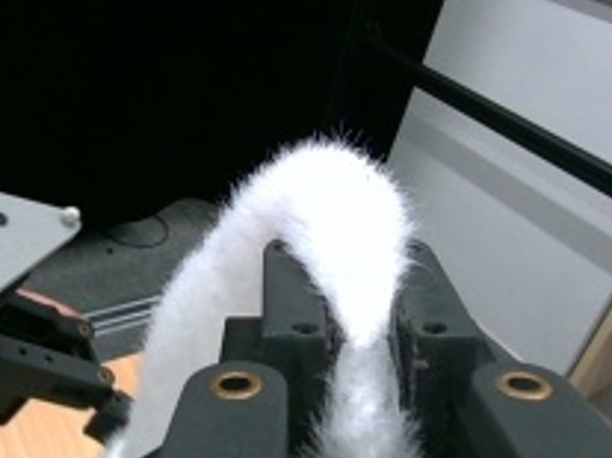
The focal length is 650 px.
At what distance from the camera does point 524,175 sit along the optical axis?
1.518 metres

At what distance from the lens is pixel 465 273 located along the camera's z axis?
5.617ft

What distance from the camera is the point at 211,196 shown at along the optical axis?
1910mm

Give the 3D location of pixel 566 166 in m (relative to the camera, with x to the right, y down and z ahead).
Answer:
(0.445, -0.106, 1.112)

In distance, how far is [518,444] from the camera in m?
0.061

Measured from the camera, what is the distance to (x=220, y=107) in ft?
5.712

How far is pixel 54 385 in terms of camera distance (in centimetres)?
24.0

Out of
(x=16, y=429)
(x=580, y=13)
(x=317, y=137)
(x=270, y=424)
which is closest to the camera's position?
(x=270, y=424)

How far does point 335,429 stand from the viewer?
0.084 m

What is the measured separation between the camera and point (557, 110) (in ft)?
4.644

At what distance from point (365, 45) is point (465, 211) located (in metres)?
0.507

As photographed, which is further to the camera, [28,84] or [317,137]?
[317,137]

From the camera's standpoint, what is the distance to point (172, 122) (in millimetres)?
1695

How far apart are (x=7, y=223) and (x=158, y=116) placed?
4.997 feet

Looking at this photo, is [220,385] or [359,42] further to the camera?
[359,42]

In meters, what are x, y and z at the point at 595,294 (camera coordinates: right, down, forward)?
(0.643, 0.145, 1.437)

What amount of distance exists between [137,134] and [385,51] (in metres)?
0.669

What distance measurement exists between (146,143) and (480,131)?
2.796 ft

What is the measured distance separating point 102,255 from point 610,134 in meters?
1.310

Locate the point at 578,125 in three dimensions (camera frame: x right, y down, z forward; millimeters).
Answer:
(578, -220, 1383)

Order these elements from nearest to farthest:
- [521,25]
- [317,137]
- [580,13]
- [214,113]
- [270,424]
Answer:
[270,424], [580,13], [521,25], [317,137], [214,113]

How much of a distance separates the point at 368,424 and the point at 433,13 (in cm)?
154.0

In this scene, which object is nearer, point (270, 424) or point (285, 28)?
point (270, 424)
